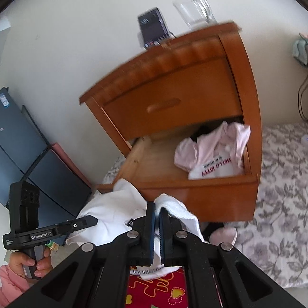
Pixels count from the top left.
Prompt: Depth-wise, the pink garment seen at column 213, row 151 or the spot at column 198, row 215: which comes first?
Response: the spot at column 198, row 215

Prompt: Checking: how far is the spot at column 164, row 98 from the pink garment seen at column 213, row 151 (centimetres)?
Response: about 18.0cm

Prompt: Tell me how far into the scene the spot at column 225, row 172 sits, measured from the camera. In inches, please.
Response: about 11.5in

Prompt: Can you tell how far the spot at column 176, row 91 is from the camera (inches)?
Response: about 12.8in

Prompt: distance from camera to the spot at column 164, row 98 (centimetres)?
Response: about 34.8cm

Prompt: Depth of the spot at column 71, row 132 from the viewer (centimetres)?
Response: about 120.1cm

